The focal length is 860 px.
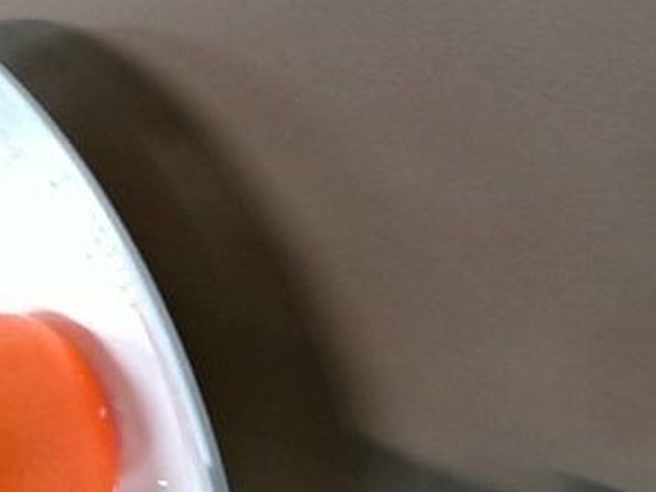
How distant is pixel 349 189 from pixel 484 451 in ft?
0.187

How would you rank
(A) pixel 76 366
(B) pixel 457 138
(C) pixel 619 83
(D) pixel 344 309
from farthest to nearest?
(A) pixel 76 366, (D) pixel 344 309, (B) pixel 457 138, (C) pixel 619 83

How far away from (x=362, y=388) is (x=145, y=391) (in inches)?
2.61

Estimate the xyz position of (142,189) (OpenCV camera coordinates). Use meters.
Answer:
(-0.045, -0.014, 0.207)

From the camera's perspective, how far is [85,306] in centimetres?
22.6

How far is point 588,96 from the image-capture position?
13.4 centimetres

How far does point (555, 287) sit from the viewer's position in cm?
14.8

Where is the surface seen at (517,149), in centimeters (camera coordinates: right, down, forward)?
(3.2, -1.6, 14.5)

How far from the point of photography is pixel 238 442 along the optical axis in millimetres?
214

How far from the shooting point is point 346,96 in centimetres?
16.2

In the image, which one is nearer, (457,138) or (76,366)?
(457,138)

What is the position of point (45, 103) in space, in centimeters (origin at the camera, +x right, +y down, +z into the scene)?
(-7.5, -3.8, 22.2)

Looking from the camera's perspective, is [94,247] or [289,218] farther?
[94,247]

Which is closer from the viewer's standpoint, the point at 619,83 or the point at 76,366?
the point at 619,83

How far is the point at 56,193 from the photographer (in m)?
0.217

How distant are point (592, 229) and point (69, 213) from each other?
13.3 centimetres

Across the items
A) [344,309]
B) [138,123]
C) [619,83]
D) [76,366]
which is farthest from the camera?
[76,366]

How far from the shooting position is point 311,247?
7.09 inches

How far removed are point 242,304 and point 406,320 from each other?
4.5 centimetres

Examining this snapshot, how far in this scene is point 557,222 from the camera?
144mm

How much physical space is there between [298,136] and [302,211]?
0.016 metres

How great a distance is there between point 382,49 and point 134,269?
61 millimetres

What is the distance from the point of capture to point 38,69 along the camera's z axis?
22.0 cm
